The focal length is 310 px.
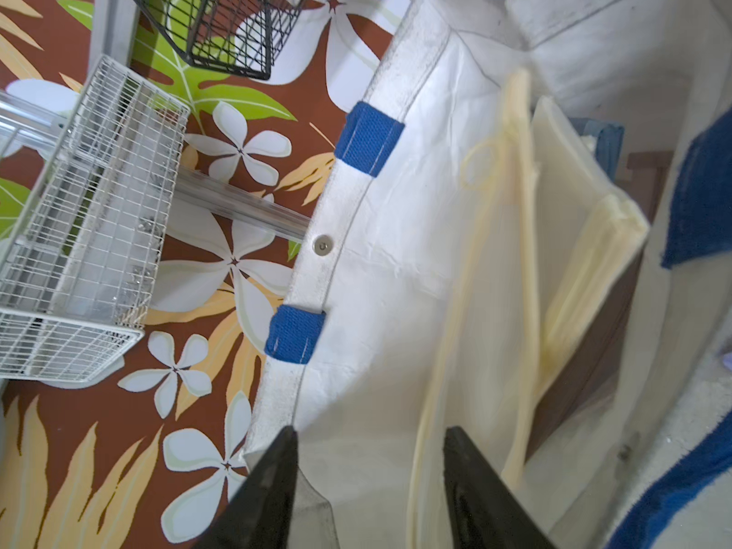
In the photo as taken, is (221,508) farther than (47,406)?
Yes

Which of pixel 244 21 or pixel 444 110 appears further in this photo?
pixel 244 21

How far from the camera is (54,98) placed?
0.37 metres

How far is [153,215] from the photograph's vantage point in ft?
0.92

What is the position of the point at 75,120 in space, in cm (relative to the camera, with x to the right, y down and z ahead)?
(-32.7, -16.3, 35.0)

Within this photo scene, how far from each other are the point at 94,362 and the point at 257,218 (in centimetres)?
32.8

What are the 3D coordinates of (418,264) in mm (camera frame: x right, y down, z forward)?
(46, -8, 269)

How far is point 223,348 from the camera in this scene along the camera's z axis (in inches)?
17.20

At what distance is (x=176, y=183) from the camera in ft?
1.54

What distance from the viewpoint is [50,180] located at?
35.7 cm

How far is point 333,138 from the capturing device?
1.547ft

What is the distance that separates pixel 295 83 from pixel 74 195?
0.29 metres

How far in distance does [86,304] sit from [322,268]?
173mm

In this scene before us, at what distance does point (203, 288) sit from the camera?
17.83 inches

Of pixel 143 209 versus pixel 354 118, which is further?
pixel 143 209

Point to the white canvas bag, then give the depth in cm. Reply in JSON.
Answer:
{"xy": [384, 286], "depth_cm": 26.0}

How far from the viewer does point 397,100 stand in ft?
0.65

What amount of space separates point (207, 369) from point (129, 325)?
0.20 m
